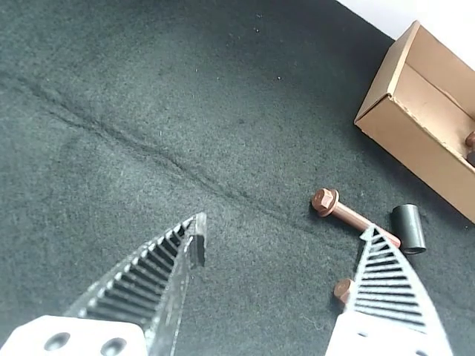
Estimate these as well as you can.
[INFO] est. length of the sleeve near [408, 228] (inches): 1.7
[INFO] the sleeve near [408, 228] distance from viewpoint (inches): 11.5
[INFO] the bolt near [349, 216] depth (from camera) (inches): 10.8
